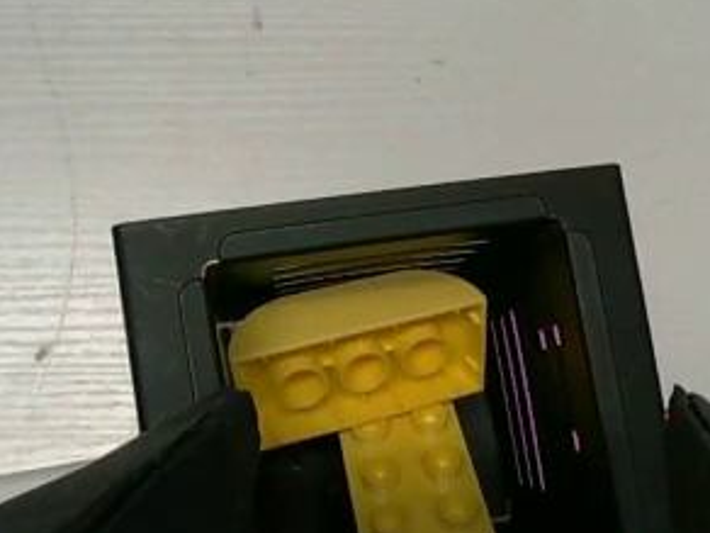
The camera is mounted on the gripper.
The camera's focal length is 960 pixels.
Q: Which is nearer to us in this shot, the surface at [125, 480] or the black bin at [363, 208]?
A: surface at [125, 480]
Q: In this image, is the surface at [57, 349] over 24 centimeters away from the camera? Answer yes or no.
A: yes
Q: Determine the distance from the black bin at [363, 208] to the surface at [472, 120]. Give it in cm. A rough figure will do.
A: 15
Q: Tell me the distance from the viewpoint to the surface at [98, 444]. Give it in cm. A rough figure will do.
A: 31
Q: How far away from the viewer does the surface at [509, 103] sit, in cm? A rough figure will do.
A: 34
Q: Let me know the depth of the surface at [249, 6]. Give it in cm. A rough figure will do.
A: 34
Q: How far does the surface at [285, 113] lie from the point of view of this shot, in cm? A rough figure will do.
A: 33
Q: how far between the surface at [125, 480] and the surface at [285, 113]
Give it in cm. A rough figure will do.
A: 24
